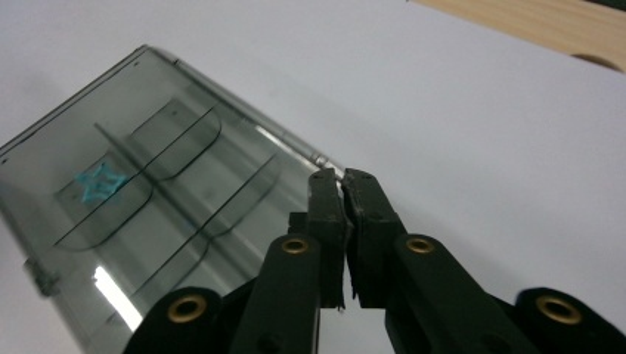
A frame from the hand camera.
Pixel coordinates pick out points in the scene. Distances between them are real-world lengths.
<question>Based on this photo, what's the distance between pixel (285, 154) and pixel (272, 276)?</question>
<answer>About 15.7 cm</answer>
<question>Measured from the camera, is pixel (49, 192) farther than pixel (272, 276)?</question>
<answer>Yep</answer>
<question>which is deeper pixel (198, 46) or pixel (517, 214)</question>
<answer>Pixel (198, 46)</answer>
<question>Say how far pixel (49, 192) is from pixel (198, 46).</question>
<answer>About 16.3 cm</answer>
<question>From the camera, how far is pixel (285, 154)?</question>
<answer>About 21.4 cm</answer>
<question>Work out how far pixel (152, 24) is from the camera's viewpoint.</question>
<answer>About 30.7 cm</answer>
